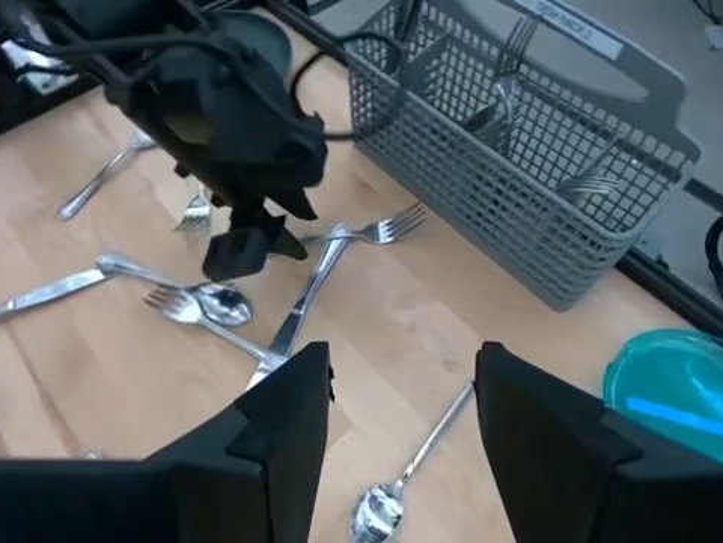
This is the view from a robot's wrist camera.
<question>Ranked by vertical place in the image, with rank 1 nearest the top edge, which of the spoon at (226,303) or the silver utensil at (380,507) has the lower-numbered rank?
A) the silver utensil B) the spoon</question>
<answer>B) the spoon</answer>
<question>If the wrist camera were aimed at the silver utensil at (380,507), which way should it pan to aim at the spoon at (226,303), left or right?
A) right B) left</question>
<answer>B) left</answer>
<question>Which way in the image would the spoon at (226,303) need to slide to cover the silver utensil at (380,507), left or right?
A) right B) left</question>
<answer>A) right</answer>
